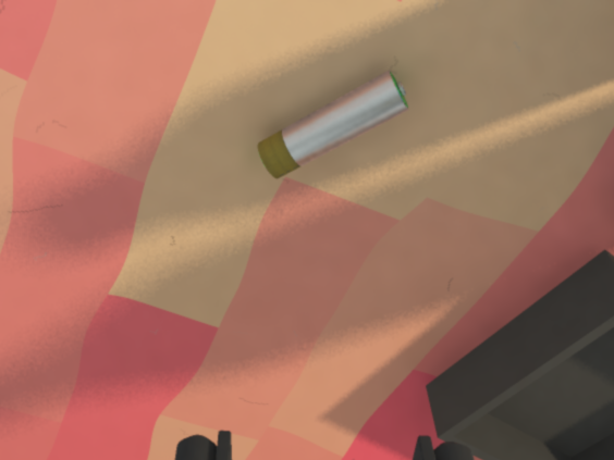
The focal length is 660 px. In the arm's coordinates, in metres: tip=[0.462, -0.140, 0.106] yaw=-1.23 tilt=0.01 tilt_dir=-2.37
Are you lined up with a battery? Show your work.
Battery: at (333, 125)
Going straight down, the gripper lands at: (301, 131)
Gap right in the image ≈ 0.011 m
Gap up in the image ≈ 0.004 m
Image right, in the arm's axes = (cos(yaw), sin(yaw)) = (cos(-1.23), sin(-1.23)) = (0.334, -0.942)
Image up, in the arm's axes = (-sin(yaw), cos(yaw)) = (0.942, 0.334)
Move = gap right * image right + gap up * image up = 0.011 * (0.334, -0.942) + 0.004 * (0.942, 0.334) = (0.007, -0.009) m
Goal = tip + move = (0.462, -0.140) + (0.007, -0.009) = (0.469, -0.149) m
Length of the move = sqrt(0.007^2 + (-0.009)^2) = 0.011 m
Lined up (within 0.02 m)? 0.011 < 0.02, so yes
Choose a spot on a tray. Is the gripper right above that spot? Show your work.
Tray: at (591, 397)
Going straight down, the gripper lands at: (301, 131)
Gap right in the image ≈ 0.142 m
Gap up in the image ≈ -0.142 m
Image right, in the arm's axes = (cos(yaw), sin(yaw)) = (cos(-1.23), sin(-1.23)) = (0.334, -0.942)
Image up, in the arm's axes = (-sin(yaw), cos(yaw)) = (0.942, 0.334)
Move = gap right * image right + gap up * image up = 0.142 * (0.334, -0.942) + (-0.142) * (0.942, 0.334) = (-0.086, -0.181) m
Goal = tip + move = (0.462, -0.140) + (-0.086, -0.181) = (0.376, -0.321) m
Length of the move = sqrt((-0.086)^2 + (-0.181)^2) = 0.200 m
Lined up (within 0.02 m)? 0.200 >= 0.02, so no
